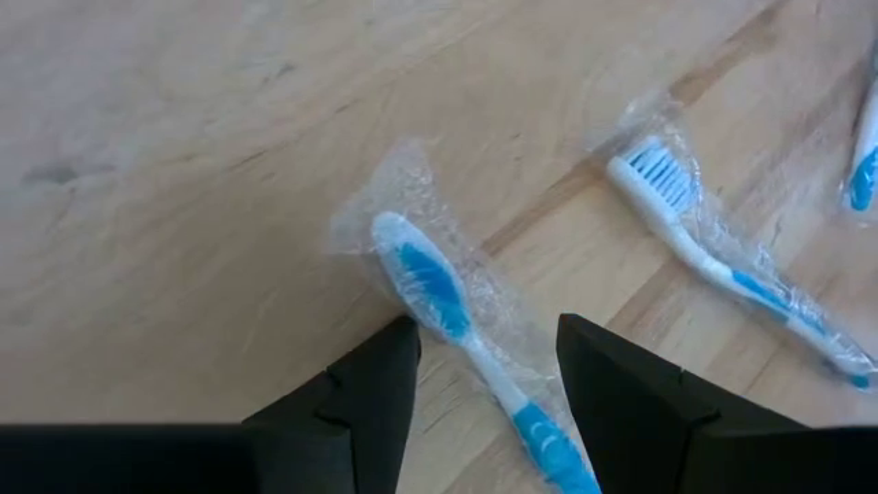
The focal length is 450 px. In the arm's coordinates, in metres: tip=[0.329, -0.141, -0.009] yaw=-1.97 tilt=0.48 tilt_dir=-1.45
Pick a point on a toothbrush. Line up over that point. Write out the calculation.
Toothbrush: pixel (421, 273)
Going straight down, the gripper lands at: (483, 328)
Error right in the image ≈ -0.018 m
Error up in the image ≈ 0.016 m
Image right, in the arm's axes = (cos(yaw), sin(yaw)) = (cos(-1.97), sin(-1.97)) = (-0.389, -0.921)
Image up, in the arm's axes = (-sin(yaw), cos(yaw)) = (0.921, -0.389)
Move = error right × image right + error up × image up = -0.018 × (-0.389, -0.921) + 0.016 × (0.921, -0.389) = (0.022, 0.010) m
Target = tip + move = (0.329, -0.141) + (0.022, 0.010) = (0.351, -0.131) m
Distance to move = √(0.022² + 0.010²) = 0.024 m
Lined up already (within 0.02 m)? 0.024 ≥ 0.02, so no
